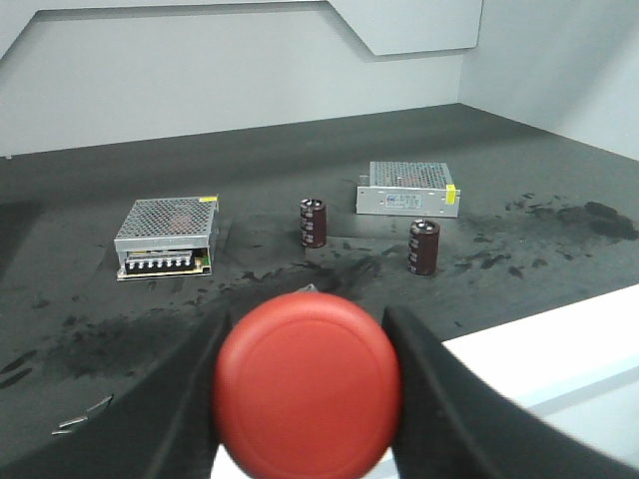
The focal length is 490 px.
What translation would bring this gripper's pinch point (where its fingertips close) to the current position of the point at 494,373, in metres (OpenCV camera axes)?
(0.130, 0.080, 0.230)

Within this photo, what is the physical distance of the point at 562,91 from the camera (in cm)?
92.3

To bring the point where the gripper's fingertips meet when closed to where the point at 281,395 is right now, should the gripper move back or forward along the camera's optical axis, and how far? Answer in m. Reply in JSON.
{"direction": "back", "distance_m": 0.025}

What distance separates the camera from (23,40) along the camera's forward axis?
2.676 feet

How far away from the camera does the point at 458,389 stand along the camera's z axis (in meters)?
0.082

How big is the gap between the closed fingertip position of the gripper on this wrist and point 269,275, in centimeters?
39.7

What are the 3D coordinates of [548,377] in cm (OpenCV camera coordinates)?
(16.7, 11.2, 34.8)

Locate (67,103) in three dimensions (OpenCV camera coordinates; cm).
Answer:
(-43.0, -20.4, 88.3)

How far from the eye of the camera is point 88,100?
894mm

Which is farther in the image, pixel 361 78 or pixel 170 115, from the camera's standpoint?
pixel 361 78

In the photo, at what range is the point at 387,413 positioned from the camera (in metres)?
0.098

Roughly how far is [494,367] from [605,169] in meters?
0.566

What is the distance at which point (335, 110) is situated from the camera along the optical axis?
108.5 centimetres

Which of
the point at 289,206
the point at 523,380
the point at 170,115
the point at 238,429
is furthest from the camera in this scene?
the point at 170,115

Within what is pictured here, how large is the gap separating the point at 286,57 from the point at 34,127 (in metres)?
0.481

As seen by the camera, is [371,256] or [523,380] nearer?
[523,380]

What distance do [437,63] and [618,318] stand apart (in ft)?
2.767

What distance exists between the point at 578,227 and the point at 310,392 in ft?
1.975

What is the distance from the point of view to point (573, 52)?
0.889 metres

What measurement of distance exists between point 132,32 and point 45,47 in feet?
0.468

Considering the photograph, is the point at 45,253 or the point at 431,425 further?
the point at 45,253

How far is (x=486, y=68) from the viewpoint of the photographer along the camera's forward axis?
3.591 ft

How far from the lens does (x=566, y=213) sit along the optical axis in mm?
638

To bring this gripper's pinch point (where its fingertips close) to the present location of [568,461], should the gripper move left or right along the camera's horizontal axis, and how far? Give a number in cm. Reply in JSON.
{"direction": "right", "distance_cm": 3.2}

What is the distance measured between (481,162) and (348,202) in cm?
27.5

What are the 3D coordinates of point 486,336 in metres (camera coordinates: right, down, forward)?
(0.138, 0.093, 0.386)

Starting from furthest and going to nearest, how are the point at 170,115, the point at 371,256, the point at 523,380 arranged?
the point at 170,115, the point at 371,256, the point at 523,380
